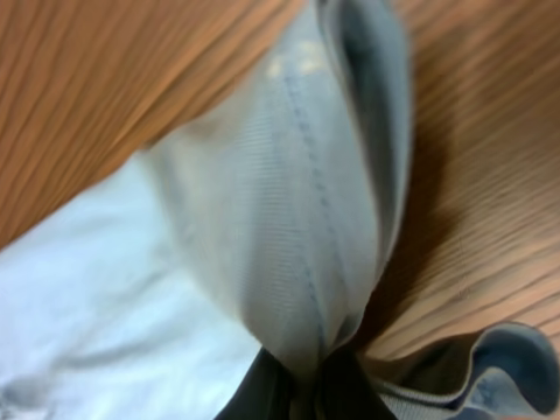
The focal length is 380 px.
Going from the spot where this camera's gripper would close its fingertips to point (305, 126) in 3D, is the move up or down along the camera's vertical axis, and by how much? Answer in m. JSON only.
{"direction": "up", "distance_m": 0.073}

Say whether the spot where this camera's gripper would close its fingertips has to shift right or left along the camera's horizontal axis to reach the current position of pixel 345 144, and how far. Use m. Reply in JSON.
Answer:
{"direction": "right", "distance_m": 0.024}

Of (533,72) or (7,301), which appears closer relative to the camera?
(533,72)

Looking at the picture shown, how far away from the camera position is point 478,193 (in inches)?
6.32

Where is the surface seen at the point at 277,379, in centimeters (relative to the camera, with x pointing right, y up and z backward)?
(0.0, -2.9, -6.6)

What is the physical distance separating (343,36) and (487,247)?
114 millimetres

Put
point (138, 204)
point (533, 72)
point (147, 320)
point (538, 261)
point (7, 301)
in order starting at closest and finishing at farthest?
point (533, 72)
point (538, 261)
point (138, 204)
point (147, 320)
point (7, 301)

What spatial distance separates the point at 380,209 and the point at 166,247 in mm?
127

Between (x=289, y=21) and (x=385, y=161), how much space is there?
0.073 metres

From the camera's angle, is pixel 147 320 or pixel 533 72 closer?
pixel 533 72

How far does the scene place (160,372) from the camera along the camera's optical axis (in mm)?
274

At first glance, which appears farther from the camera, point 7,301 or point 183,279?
point 7,301

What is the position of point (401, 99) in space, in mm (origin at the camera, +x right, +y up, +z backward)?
(52, 47, -156)

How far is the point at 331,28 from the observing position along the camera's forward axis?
0.505 feet

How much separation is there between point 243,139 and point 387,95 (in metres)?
0.071

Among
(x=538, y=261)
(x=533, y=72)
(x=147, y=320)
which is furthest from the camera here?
(x=147, y=320)

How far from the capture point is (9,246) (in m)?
0.276

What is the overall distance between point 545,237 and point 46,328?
330mm

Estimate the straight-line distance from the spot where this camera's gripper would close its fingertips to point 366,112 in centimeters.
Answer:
10.8

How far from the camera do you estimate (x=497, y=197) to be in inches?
6.25

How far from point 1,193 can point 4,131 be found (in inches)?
1.85

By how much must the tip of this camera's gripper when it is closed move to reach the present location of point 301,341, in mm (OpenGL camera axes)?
(-2, 7, 14)

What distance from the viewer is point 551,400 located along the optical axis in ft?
0.612

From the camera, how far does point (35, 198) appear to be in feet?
0.838

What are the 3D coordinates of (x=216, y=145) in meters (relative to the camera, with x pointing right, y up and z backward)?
(-0.032, 0.033, -0.193)

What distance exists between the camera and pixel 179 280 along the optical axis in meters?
0.234

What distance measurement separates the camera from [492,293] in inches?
6.96
